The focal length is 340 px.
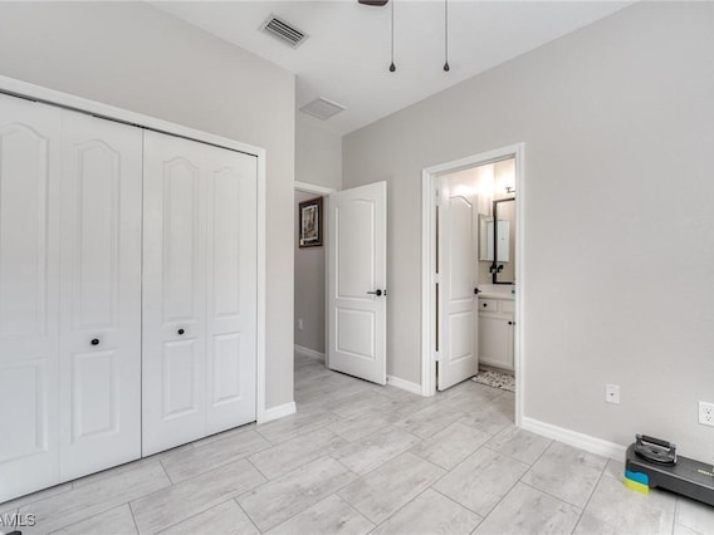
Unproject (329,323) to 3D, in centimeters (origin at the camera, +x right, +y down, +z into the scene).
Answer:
(-32, 66, 399)

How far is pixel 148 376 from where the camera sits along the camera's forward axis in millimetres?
2127

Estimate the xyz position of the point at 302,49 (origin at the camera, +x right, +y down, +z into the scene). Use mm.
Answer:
(-414, -1638, 2551)

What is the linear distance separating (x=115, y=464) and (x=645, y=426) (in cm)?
318

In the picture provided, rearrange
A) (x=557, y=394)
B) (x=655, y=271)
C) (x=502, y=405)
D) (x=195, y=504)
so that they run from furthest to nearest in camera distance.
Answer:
1. (x=502, y=405)
2. (x=557, y=394)
3. (x=655, y=271)
4. (x=195, y=504)

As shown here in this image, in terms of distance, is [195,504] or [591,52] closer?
[195,504]

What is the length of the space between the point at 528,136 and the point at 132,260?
2.87 meters

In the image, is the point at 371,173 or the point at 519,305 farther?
the point at 371,173

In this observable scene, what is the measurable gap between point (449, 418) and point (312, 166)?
2.89 metres

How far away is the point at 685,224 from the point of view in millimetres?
1971

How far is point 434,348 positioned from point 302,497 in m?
1.89

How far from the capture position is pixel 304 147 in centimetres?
377

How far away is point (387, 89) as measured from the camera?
3.13m

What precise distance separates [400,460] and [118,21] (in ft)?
10.4

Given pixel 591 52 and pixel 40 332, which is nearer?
pixel 40 332

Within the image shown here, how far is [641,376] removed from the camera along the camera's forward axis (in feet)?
6.91

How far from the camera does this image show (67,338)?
1.84 metres

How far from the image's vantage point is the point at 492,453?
2230 millimetres

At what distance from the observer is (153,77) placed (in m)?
2.15

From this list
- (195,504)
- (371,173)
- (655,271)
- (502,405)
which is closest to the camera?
(195,504)

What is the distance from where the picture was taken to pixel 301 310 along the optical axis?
15.7 feet

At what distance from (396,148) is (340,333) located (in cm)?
211

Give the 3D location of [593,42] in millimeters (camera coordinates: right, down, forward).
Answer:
(1562, -1490, 2282)
